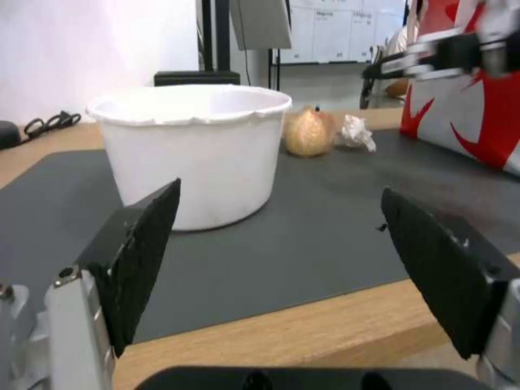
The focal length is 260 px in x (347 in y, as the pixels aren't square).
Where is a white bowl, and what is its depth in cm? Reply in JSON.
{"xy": [210, 136], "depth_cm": 23.0}
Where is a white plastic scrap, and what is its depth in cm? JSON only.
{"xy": [355, 136], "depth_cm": 47.2}
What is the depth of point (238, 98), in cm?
40.2
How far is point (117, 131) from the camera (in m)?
0.233
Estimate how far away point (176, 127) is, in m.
0.220
